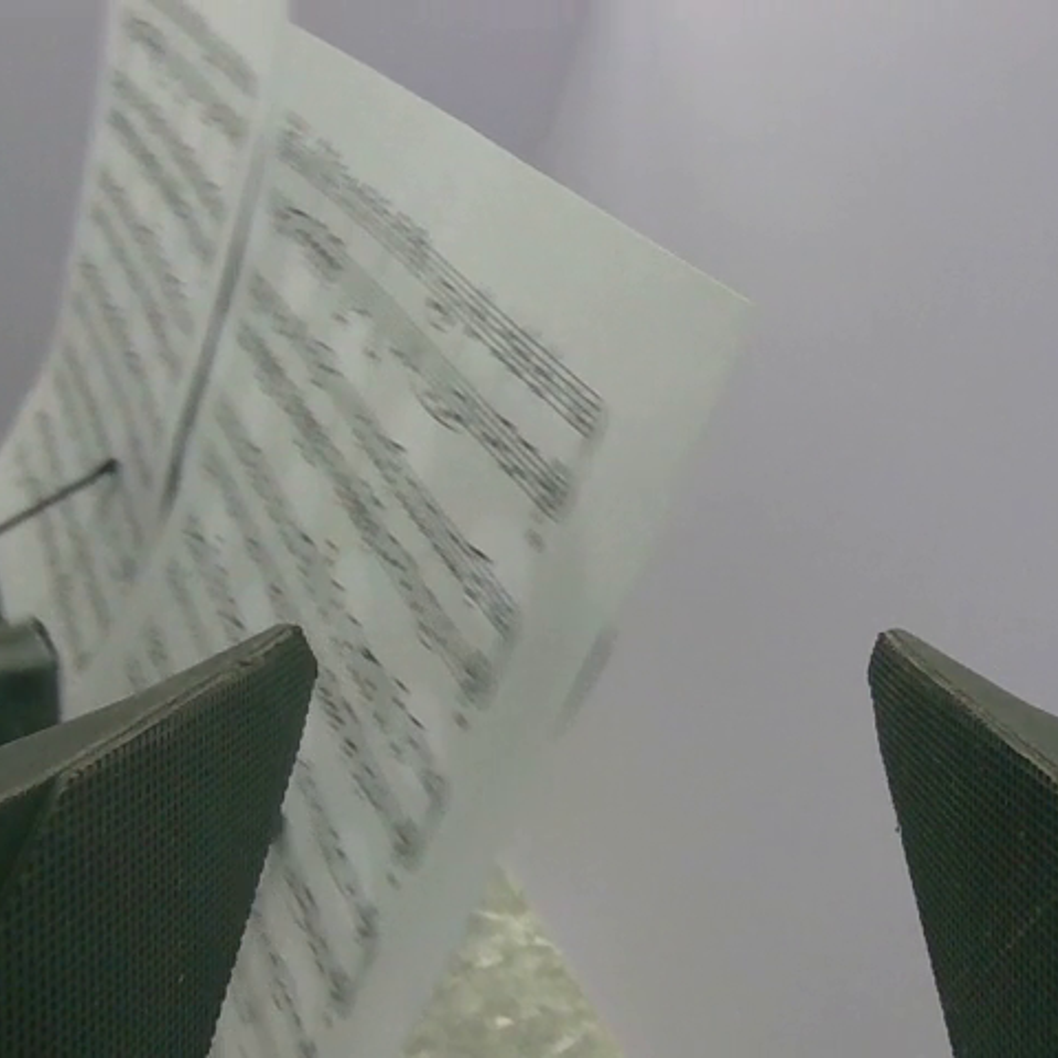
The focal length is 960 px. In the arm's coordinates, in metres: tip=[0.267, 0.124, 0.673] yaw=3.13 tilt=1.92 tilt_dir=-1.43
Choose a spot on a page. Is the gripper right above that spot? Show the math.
Page: pixel (109, 402)
Going straight down, the gripper lands at: (445, 928)
Offset right in the image ≈ -0.172 m
Offset up in the image ≈ 0.251 m
Image right, in the arm's axes = (cos(yaw), sin(yaw)) = (cos(3.13), sin(3.13)) = (-1.000, 0.012)
Image up, in the arm's axes = (-sin(yaw), cos(yaw)) = (-0.012, -1.000)
Move = offset right × image right + offset up × image up = -0.172 × (-1.000, 0.012) + 0.251 × (-0.012, -1.000) = (0.169, -0.253) m
New position = tip + move = (0.267, 0.124) + (0.169, -0.253) = (0.436, -0.129) m
Length of the move = √(0.169² + (-0.253)²) = 0.304 m
Lined up (within 0.02 m)? 0.304 ≥ 0.02, so no
